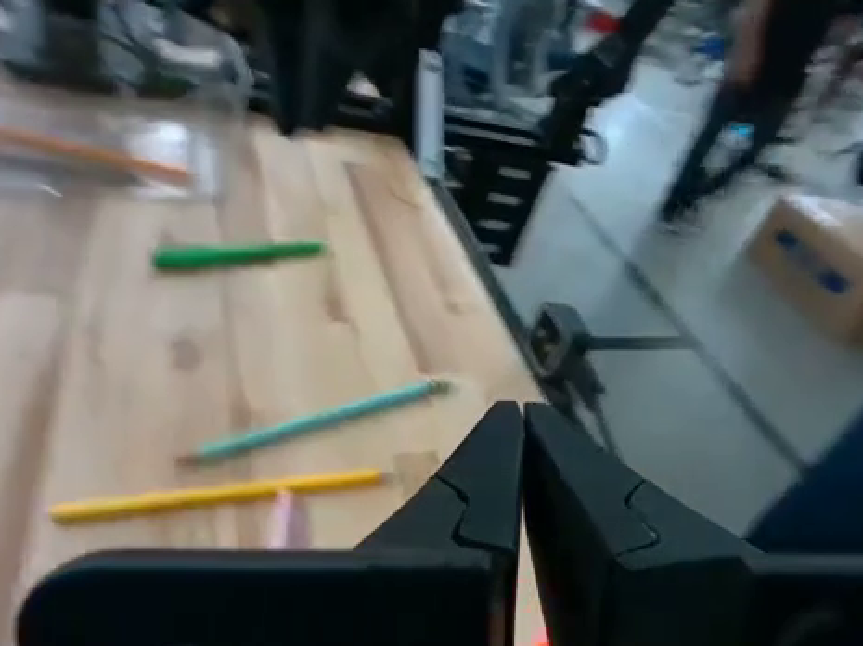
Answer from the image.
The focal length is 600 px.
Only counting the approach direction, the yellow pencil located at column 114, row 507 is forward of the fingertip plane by 15.1 centimeters.
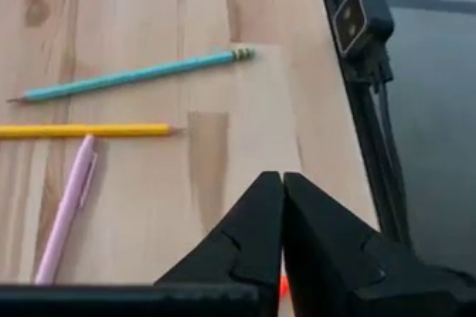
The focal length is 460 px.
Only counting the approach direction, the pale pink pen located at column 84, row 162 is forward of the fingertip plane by 18.0 centimeters.
